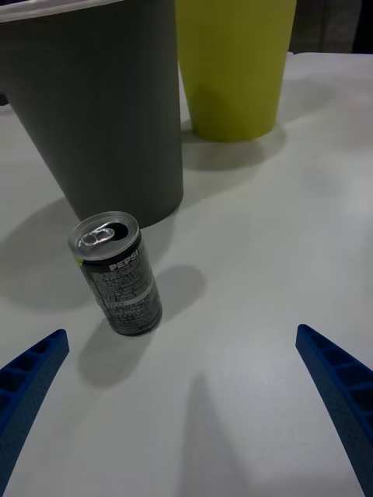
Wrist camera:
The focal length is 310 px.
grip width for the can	4.9 centimetres
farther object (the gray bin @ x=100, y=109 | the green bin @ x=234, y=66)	the green bin
